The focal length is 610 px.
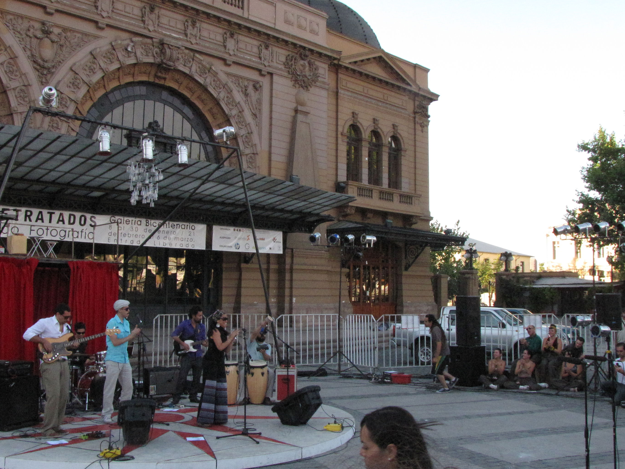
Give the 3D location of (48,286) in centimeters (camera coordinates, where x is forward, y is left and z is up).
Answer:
(1393, 609, -119)

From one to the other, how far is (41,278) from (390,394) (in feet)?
27.6

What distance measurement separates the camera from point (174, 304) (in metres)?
22.4

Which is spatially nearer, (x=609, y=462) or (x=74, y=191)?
(x=609, y=462)

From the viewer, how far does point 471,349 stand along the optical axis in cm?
1527

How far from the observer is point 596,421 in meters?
11.4

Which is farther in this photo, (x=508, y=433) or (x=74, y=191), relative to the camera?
(x=74, y=191)

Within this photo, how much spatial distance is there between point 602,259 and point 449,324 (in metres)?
63.6

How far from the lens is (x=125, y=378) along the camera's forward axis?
10234mm

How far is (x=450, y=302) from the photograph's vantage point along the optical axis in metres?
58.8

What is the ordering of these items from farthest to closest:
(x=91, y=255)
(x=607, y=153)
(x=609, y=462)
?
(x=607, y=153) > (x=91, y=255) > (x=609, y=462)

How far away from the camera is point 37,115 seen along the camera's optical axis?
18.5 m

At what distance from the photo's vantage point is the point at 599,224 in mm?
12848

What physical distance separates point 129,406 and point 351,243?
15836mm

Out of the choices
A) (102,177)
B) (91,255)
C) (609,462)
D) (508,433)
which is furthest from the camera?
(91,255)

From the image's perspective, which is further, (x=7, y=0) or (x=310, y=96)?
(x=310, y=96)

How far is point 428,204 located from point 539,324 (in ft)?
43.8

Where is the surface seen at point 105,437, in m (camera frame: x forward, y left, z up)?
(8.96, 3.06, -3.00)

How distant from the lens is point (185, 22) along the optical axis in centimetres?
2206

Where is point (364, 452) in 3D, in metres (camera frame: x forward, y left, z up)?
(2.79, -0.24, -0.99)

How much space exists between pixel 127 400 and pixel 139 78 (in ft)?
50.8

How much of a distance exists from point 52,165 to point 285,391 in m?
8.22

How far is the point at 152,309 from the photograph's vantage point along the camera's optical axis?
21.7 meters
